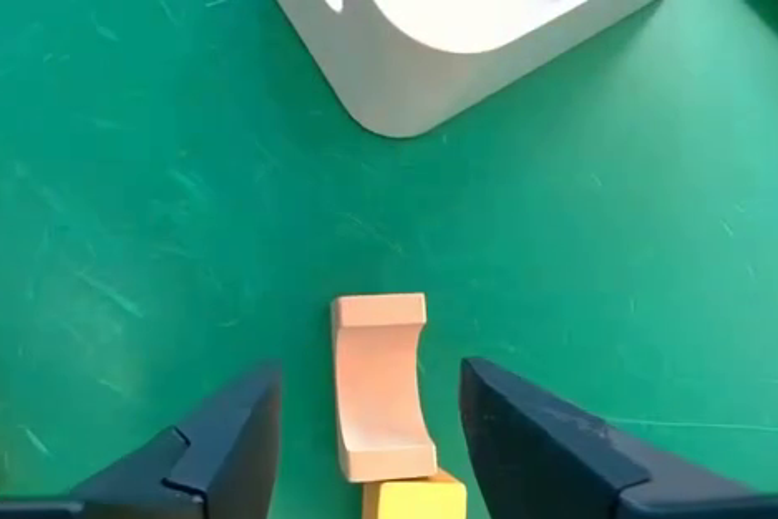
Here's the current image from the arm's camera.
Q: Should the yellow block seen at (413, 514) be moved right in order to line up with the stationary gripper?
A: nope
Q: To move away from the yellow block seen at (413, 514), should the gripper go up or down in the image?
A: up
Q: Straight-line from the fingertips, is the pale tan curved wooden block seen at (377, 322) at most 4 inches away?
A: yep
